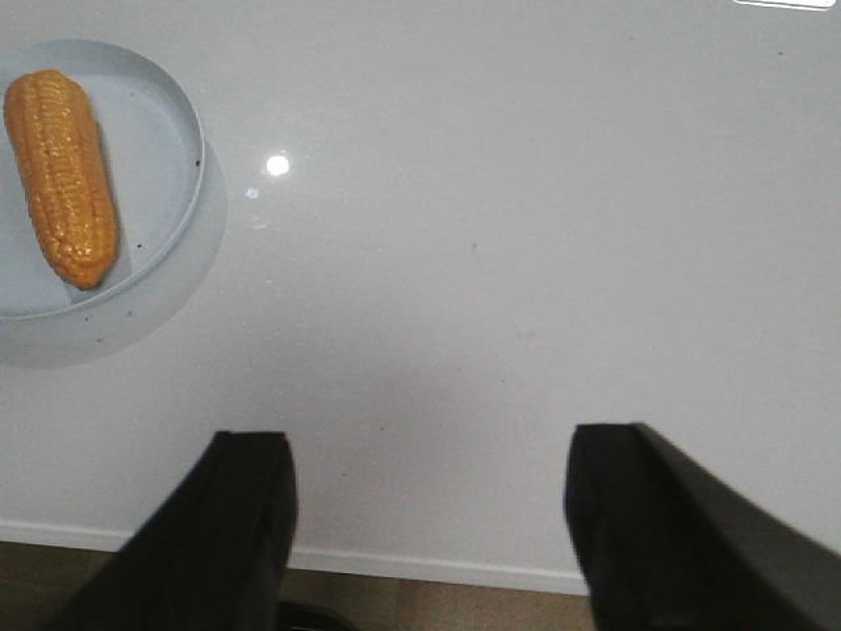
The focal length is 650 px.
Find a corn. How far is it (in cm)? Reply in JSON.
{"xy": [47, 112], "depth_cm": 36.0}
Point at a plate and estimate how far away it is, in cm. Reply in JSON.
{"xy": [150, 128], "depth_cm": 40.8}
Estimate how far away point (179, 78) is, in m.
0.421
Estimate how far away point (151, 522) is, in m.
0.087
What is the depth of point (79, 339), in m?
0.362
